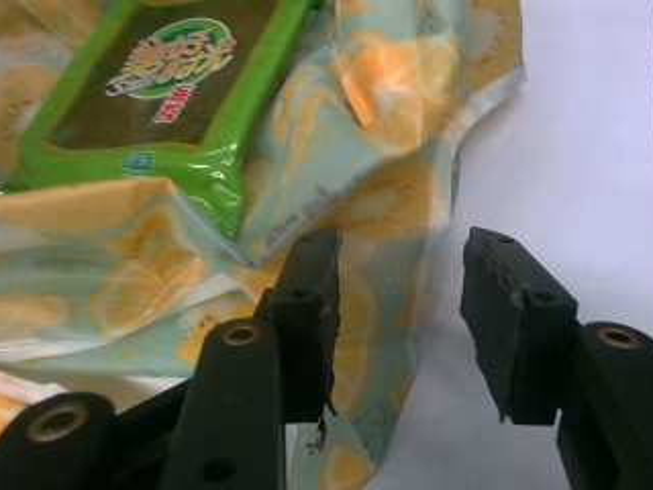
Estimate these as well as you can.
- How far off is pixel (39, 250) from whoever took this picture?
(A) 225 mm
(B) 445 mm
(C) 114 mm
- C
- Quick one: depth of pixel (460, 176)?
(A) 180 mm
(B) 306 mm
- A
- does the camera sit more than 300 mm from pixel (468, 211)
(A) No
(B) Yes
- A
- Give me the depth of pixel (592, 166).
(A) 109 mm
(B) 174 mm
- B
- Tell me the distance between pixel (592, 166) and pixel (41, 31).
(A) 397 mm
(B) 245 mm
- B
